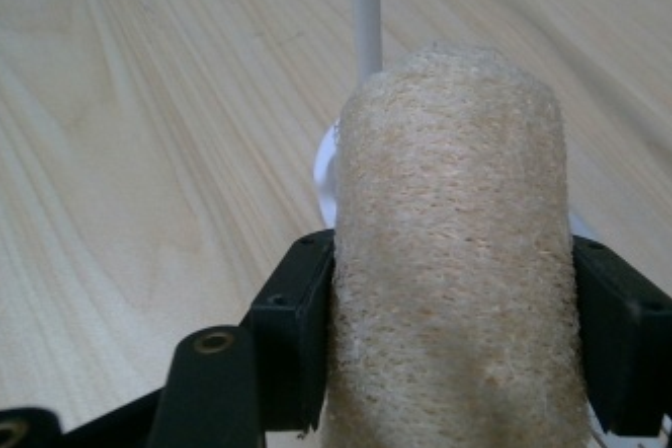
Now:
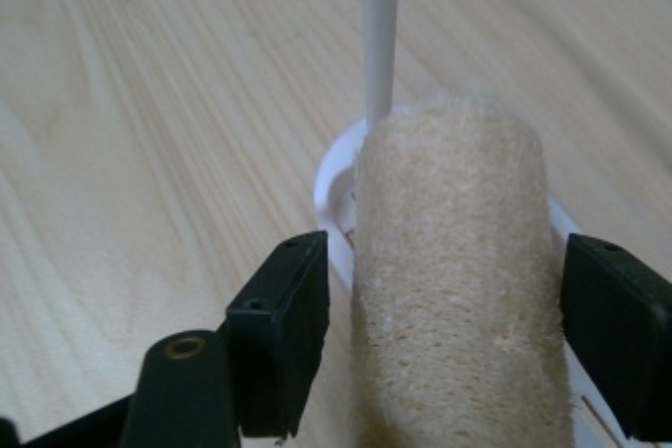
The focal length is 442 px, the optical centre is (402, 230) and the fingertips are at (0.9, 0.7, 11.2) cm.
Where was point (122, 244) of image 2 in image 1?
[143, 221]
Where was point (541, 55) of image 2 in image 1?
[525, 45]
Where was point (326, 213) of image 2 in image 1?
[325, 188]
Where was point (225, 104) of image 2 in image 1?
[234, 97]
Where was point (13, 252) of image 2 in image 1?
[47, 230]
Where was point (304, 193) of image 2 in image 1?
[306, 174]
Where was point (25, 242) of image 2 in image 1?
[57, 221]
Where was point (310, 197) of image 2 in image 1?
[311, 176]
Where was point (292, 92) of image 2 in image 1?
[294, 84]
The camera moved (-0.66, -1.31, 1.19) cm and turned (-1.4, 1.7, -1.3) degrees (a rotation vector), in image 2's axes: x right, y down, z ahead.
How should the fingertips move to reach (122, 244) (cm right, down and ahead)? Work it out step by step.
In image 1: (143, 221)
Lens distortion: small
Corrected for the turn = (143, 221) rotated by (1.4, -1.7, 1.3) degrees = (125, 204)
Shift in y = 204 - 244 = -40 px
Pixels from centre = 204 - 230 = -26 px
Depth = (focal length * move down - pixels from centre * move ahead) / shift = (442 * (-1.31) - (-26) * 1.19) / (-40) = (-579.02 - (-30.94)) / (-40) = -548.08 / (-40) = 13.7 cm
Right of the camera = (x - centre x) * depth / focal length = (122 - 402) * 13.7 / 442 = -8.7 cm
Down from the camera = (y - centre y) * depth / focal length = (244 - 230) * 13.7 / 442 = 0.4 cm
From the fingertips = (right, down, depth) - fingertips = (-8.7, 0.4, 13.7) - (0.9, 0.7, 11.2) = (-9.6, -0.3, 2.5) cm
Between the fingers? no
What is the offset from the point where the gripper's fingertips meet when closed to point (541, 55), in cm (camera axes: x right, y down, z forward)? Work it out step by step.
In image 1: (525, 45)
Lens distortion: small
Corrected for the turn = (525, 45) rotated by (1.4, -1.7, 1.3) degrees = (516, 36)
Shift in x = 516 - 541 = -25 px
Pixels from centre = 516 - 402 = 114 px
Depth = (focal length * move right - pixels from centre * move ahead) / shift = (442 * (-0.66) - 114 * 1.19) / (-25) = (-291.72 - 135.66) / (-25) = -427.38 / (-25) = 17.1 cm
Right of the camera = (x - centre x) * depth / focal length = (541 - 402) * 17.1 / 442 = 5.4 cm
Down from the camera = (y - centre y) * depth / focal length = (55 - 230) * 17.1 / 442 = -6.8 cm
From the fingertips = (right, down, depth) - fingertips = (5.4, -6.8, 17.1) - (0.9, 0.7, 11.2) = (4.5, -7.5, 5.9) cm
Between the fingers? no
